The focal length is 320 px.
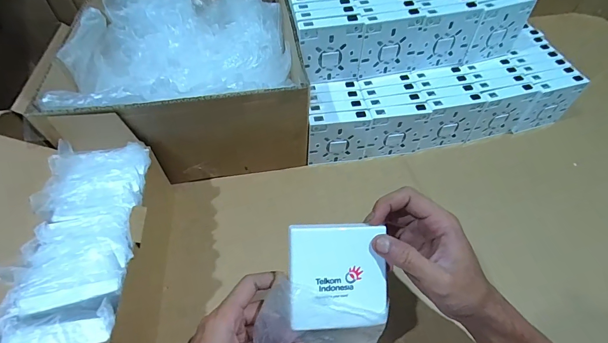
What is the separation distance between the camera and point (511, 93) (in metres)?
0.466

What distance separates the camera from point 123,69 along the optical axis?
47.3 centimetres

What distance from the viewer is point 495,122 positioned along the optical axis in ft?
1.658

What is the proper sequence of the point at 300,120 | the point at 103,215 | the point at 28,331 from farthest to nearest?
1. the point at 300,120
2. the point at 103,215
3. the point at 28,331

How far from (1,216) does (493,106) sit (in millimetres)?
623

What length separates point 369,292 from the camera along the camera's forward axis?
279 millimetres

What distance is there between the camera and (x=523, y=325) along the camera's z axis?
0.274 metres

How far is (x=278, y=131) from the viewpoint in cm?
41.9

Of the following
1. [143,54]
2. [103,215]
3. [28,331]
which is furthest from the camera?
[143,54]

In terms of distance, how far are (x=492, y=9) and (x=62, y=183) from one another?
1.885 feet

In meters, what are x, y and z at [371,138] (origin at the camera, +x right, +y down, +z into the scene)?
(0.099, -0.048, 0.468)

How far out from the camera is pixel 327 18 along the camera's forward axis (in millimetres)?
420

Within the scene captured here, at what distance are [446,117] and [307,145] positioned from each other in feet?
0.675

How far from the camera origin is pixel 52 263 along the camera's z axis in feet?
0.941

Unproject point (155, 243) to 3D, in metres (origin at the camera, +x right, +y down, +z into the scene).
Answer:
(-0.188, 0.091, 0.408)

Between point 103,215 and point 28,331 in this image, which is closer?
point 28,331

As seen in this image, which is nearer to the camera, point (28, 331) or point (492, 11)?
point (28, 331)

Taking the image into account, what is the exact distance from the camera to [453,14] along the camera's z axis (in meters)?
0.438

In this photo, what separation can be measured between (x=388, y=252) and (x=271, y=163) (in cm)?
24.3

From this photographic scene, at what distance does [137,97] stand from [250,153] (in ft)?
0.511

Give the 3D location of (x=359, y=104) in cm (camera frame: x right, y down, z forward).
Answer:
(7.8, -9.4, 45.3)

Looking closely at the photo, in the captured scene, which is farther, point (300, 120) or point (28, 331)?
point (300, 120)

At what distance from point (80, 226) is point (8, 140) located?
137 millimetres
